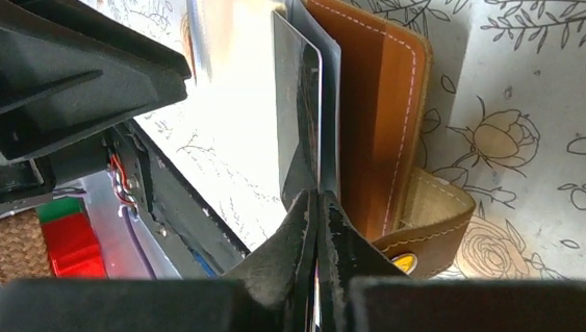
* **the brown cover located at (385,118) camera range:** 12.3cm
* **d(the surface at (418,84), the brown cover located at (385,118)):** 1.3cm
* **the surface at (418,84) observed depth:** 12.0cm
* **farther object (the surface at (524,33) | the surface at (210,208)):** The surface at (210,208)
